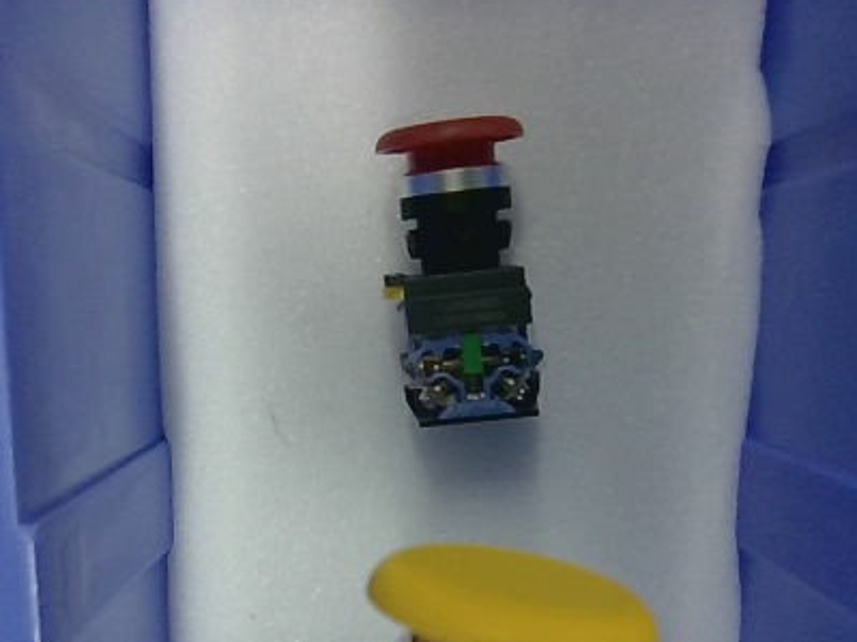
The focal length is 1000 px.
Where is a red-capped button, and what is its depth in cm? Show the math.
Location: (452, 142)
Endpoints: (381, 153), (522, 135)
Size in the image = √((522 - 381)² + (153 - 135)²) = 142 px
True size ≈ 3.7 cm
Distance = focal length · true size / size in the image = 1000 · 3.7 / 142 = 26.1 cm
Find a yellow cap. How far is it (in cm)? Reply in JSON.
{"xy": [518, 625], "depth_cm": 13.2}
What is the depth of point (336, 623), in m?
0.301
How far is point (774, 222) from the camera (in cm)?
27.4
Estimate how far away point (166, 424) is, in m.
0.292
